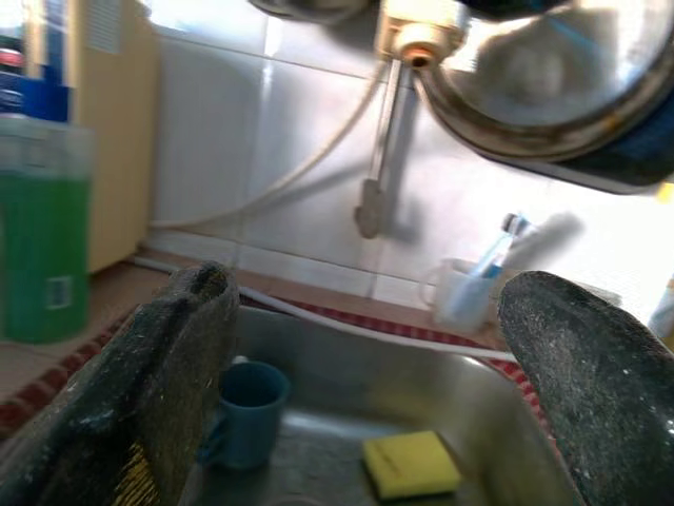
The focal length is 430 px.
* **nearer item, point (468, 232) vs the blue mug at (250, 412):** The blue mug at (250, 412)
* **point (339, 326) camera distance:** 50 cm
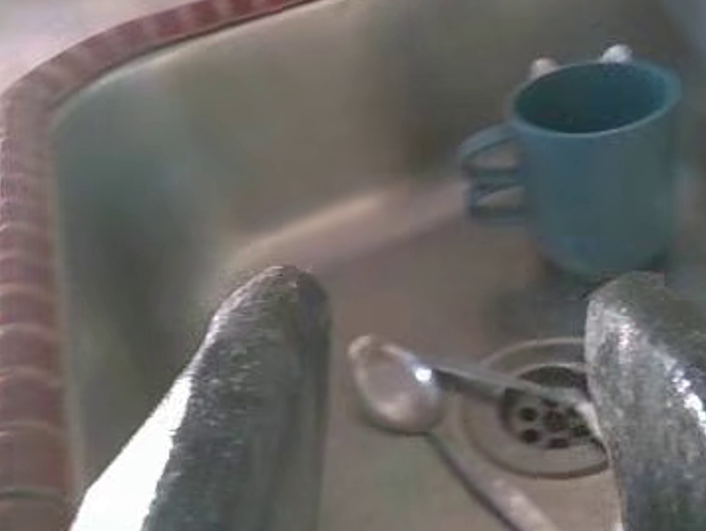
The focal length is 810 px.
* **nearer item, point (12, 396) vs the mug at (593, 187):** Point (12, 396)
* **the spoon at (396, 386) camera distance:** 39 cm
